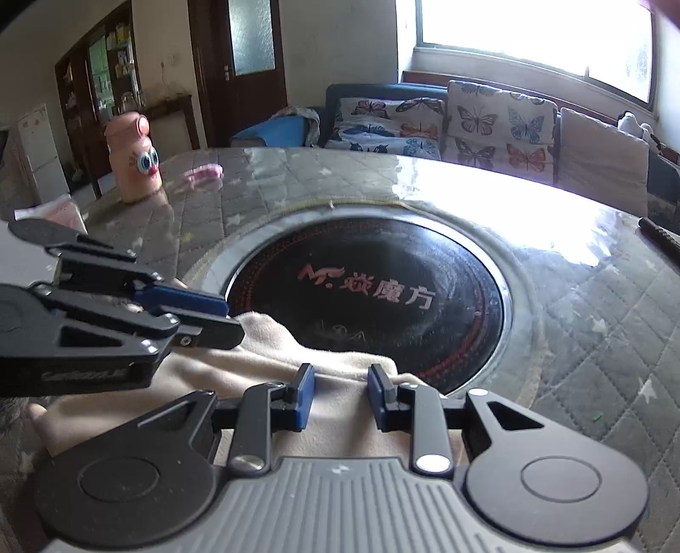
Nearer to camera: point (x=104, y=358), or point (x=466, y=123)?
point (x=104, y=358)
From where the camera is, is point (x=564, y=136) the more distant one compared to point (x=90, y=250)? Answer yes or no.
Yes
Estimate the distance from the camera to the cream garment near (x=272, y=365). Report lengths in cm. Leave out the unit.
16.0
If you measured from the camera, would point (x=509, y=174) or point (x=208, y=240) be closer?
point (x=208, y=240)
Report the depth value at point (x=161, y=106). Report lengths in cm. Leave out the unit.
191.7
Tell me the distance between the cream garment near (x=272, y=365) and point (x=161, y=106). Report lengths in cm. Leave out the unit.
272.9
